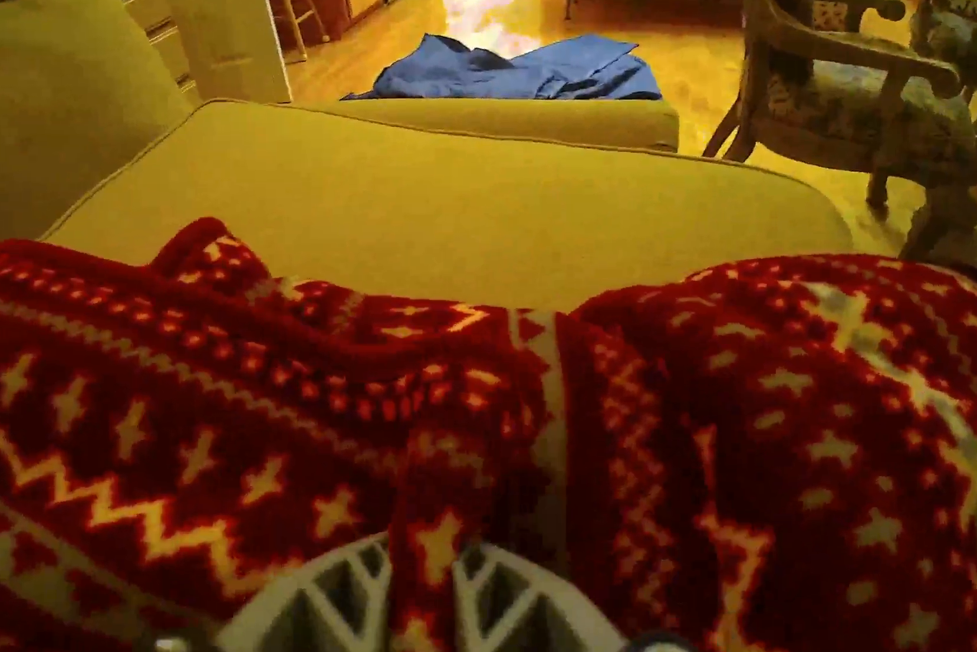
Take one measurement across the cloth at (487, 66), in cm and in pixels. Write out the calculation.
Physical size ~ 114.9 cm
Opposite edges: (387, 66), (648, 66)
Size in the image = 648 - 387 = 261 px
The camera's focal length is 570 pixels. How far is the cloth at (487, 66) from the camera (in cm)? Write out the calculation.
Distance from the camera = focal length * physical size / size in the image = 570 * 114.9 / 261 = 250.9 cm
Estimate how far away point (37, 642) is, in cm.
11.0
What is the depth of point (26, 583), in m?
0.111
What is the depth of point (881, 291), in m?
0.139
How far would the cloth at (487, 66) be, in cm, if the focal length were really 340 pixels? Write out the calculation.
Distance from the camera = focal length * physical size / size in the image = 340 * 114.9 / 261 = 149.7 cm
